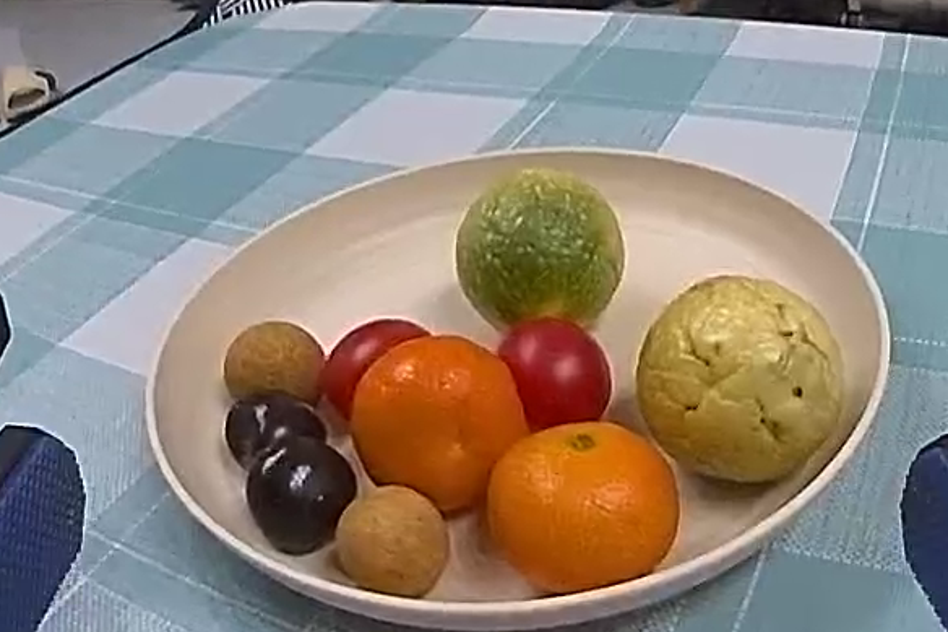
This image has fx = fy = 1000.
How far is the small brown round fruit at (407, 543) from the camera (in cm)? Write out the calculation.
Actual size ≈ 2.3 cm
Edges: (338, 528), (446, 552)
Size in pixels = √((446 − 338)² + (552 − 528)²) = 111 px
Distance = focal length × actual size ÷ size in pixels = 1000 × 2.3 ÷ 111 = 20.7 cm
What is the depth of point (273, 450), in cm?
21.9
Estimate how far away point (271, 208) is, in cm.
39.0
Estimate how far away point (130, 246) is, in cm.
37.7
